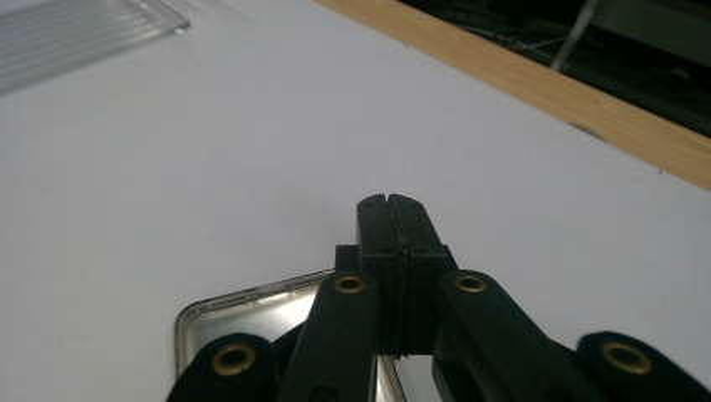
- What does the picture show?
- A black gripper with its jaws together is over a white surface with a wooden edge, with a shiny, silvery rectangular item partly beneath it and a clear ridged plastic item at the top left.
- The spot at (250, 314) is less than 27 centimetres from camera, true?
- Yes.
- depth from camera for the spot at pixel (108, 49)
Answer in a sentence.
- The estimated depth of the spot at pixel (108, 49) from the camera is 25.4 centimetres.
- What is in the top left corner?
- It is a clear, ridged plastic object, like a tray or lid, only partly in view.
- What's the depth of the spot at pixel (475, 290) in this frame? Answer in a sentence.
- The spot at pixel (475, 290) is at a depth of 6.9 centimetres.
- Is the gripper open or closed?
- It looks closed.
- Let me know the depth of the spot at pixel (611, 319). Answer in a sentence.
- As far as I can tell, the spot at pixel (611, 319) is 16.9 centimetres from the camera.
